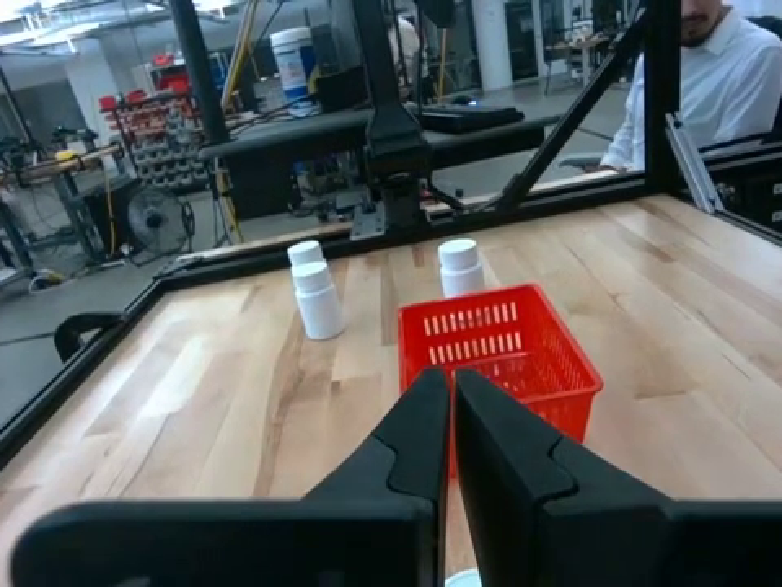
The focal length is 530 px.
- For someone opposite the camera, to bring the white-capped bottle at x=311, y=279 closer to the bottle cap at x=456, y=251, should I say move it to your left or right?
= left
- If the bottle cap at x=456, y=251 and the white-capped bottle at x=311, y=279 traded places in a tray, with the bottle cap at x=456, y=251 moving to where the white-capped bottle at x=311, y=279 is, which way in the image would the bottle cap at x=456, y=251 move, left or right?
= left
